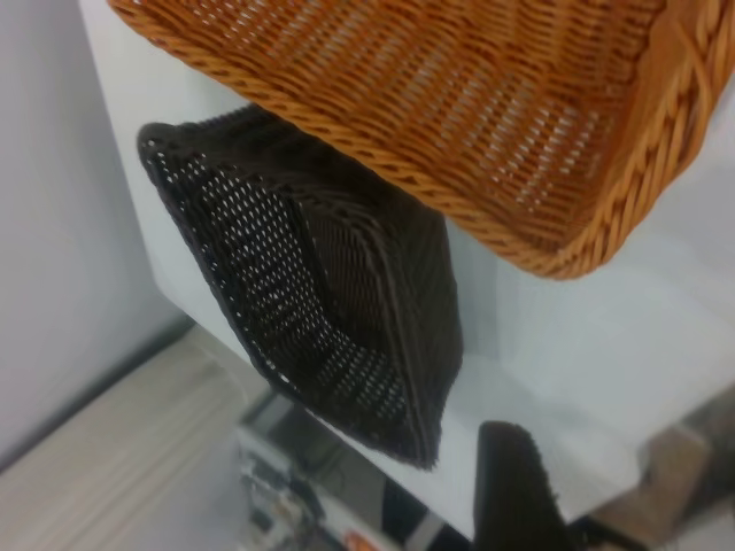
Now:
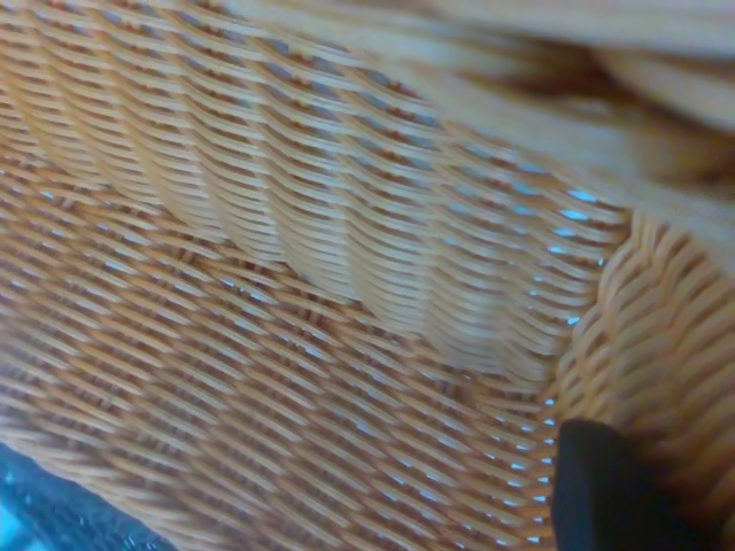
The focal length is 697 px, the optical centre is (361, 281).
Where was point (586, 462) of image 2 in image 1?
on the gripper
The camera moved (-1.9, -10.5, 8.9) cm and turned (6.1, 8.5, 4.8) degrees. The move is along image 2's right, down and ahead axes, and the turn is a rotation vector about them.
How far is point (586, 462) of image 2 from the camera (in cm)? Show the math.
Same point in image 1: it moves with the camera, so can't triangulate
Estimated depth ≈ 10.8 cm
